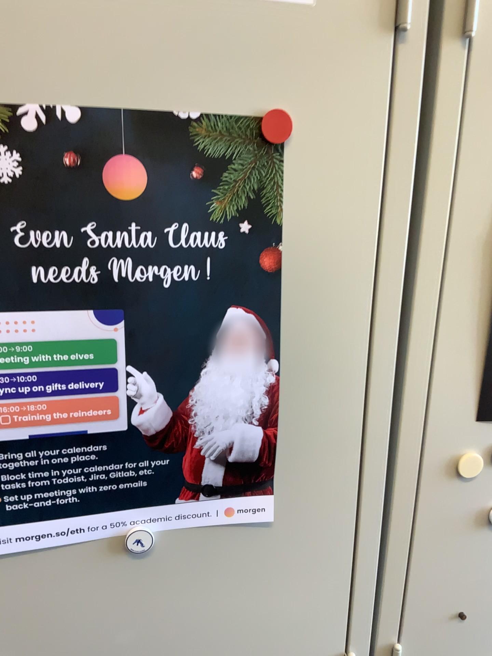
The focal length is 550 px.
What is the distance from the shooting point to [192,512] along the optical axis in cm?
59

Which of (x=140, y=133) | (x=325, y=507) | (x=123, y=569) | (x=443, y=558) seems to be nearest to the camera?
(x=140, y=133)

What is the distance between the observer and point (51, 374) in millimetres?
507

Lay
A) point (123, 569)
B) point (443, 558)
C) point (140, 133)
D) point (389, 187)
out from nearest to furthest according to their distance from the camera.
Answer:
point (140, 133), point (389, 187), point (123, 569), point (443, 558)

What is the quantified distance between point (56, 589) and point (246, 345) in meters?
0.33

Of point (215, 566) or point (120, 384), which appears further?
point (215, 566)

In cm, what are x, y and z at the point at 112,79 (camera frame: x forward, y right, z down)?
(47, -11, -21)

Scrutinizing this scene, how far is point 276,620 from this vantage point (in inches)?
25.8

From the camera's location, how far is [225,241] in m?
0.52

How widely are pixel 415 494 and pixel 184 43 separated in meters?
0.55

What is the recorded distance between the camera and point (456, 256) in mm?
589

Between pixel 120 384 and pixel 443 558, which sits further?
pixel 443 558

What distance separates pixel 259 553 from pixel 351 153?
1.46 ft

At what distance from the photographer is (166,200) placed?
19.7 inches

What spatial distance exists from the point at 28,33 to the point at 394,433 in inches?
21.2

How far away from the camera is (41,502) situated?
54 centimetres

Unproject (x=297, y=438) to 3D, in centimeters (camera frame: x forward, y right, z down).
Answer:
(60, 6, 13)

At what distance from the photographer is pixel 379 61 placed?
20.4 inches

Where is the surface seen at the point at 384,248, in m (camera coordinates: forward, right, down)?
(0.57, 0.14, -0.07)

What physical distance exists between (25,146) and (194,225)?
16cm

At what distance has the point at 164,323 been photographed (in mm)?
520

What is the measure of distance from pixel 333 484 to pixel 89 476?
0.27 m
